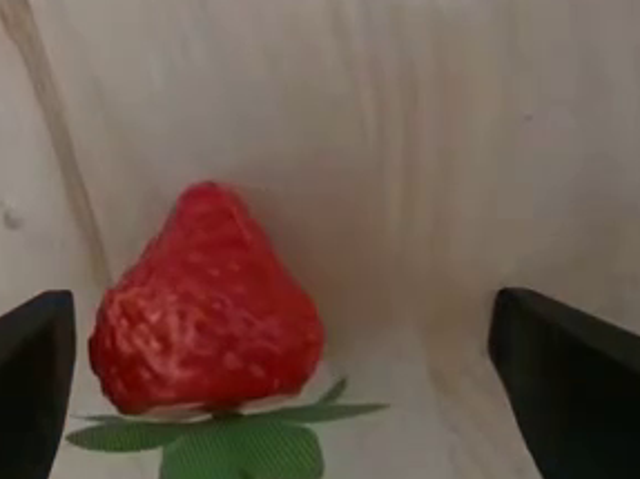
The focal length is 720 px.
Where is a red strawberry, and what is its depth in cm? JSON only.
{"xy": [208, 335], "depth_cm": 9.2}
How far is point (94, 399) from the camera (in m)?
0.12
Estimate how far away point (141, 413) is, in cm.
9.7
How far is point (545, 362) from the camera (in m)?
0.09
